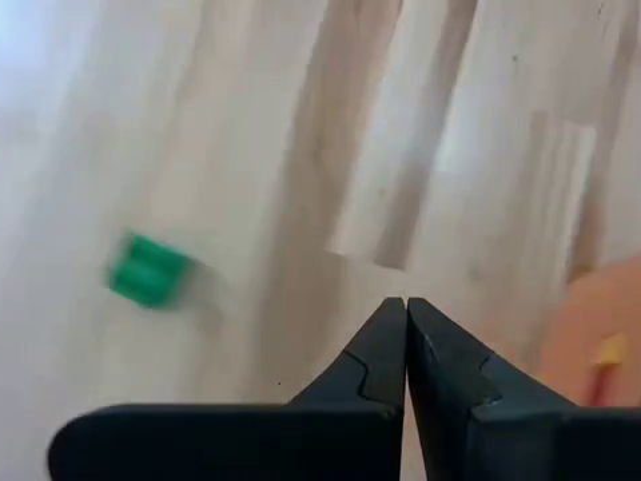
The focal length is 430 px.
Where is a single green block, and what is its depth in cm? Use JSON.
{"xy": [147, 269], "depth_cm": 22.3}
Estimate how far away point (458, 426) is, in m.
0.064
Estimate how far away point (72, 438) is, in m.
0.035
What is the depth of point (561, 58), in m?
0.261
